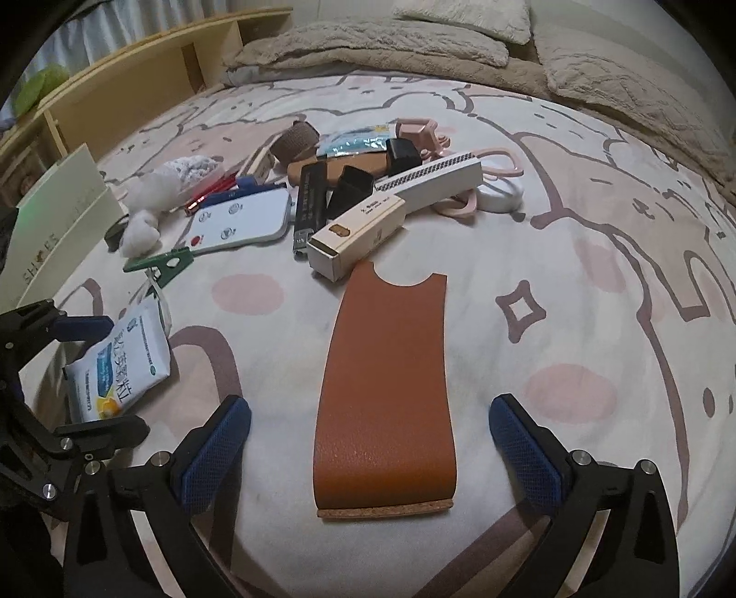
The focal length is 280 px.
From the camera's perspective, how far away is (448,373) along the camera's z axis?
0.108 m

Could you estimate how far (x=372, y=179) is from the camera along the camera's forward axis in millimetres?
160

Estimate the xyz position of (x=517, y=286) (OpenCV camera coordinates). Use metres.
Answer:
(0.076, -0.015, 0.132)

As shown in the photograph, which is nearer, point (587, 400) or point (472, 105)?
point (587, 400)

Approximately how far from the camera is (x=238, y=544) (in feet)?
0.236

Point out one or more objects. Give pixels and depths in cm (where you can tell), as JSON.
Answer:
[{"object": "sachet", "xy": [118, 364]}, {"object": "white shoebox", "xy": [56, 220]}, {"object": "wooden shelf", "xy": [137, 87]}, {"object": "brown leather sleeve", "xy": [386, 390], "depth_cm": 9.8}]

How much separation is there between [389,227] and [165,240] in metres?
0.194

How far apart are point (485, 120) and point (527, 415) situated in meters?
0.357

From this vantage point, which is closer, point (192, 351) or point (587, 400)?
point (587, 400)

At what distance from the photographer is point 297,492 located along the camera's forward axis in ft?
0.280

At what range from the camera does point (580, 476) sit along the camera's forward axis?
0.166 ft

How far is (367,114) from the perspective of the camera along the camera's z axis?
12.05 inches

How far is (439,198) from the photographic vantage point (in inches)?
6.23

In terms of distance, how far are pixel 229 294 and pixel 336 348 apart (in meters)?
0.075

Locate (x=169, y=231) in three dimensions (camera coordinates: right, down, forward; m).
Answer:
(-0.181, -0.077, 0.202)

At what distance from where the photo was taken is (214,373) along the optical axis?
0.115m

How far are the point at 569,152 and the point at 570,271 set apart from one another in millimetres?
236

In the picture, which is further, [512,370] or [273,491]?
[512,370]
